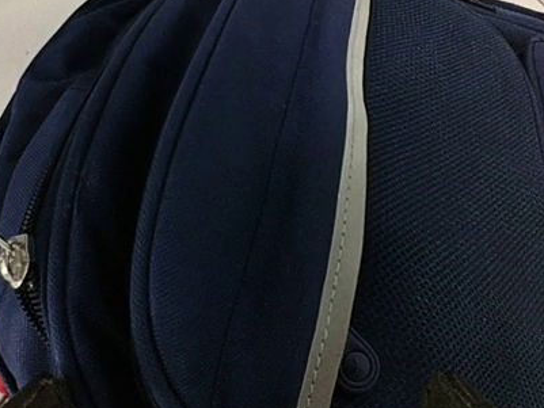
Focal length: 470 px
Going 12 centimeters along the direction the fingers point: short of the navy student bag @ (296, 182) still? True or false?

False

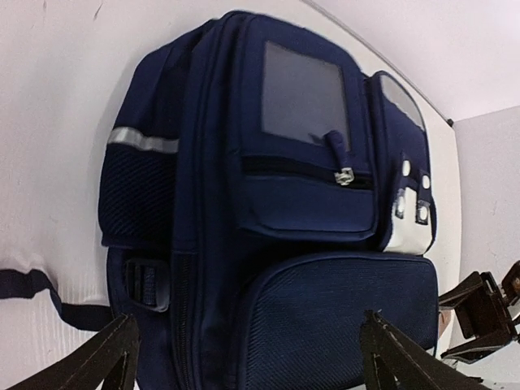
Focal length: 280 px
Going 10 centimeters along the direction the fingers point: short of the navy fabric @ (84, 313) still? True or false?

False

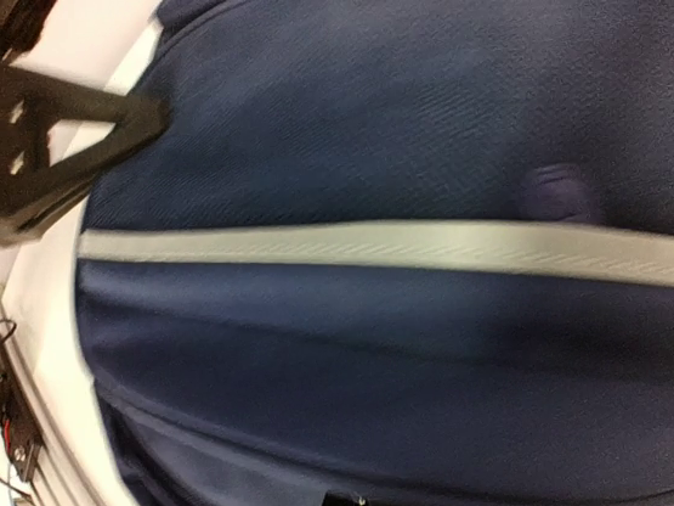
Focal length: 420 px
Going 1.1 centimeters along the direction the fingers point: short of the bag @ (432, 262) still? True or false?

True

